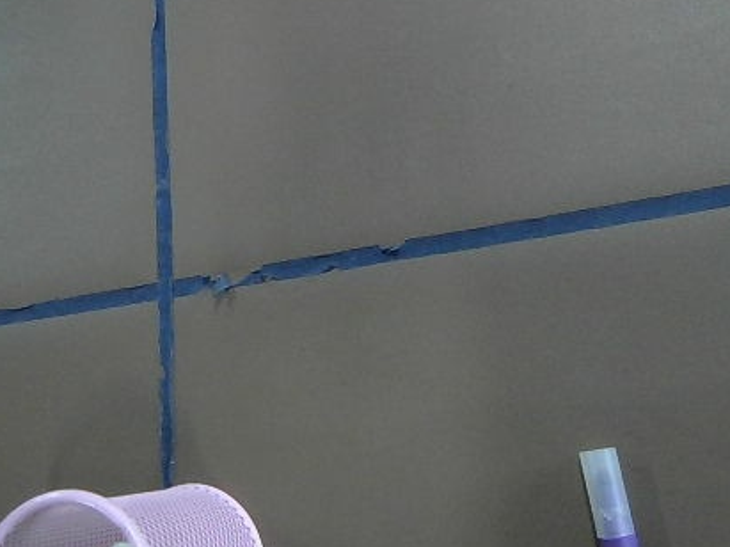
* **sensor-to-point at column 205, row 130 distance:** 46.5 cm
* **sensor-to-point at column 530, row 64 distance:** 40.5 cm
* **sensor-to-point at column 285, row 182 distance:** 44.1 cm
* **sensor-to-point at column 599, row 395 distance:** 36.8 cm
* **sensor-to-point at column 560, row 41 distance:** 40.2 cm
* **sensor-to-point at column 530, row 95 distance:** 40.2 cm
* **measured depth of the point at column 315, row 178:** 43.5 cm
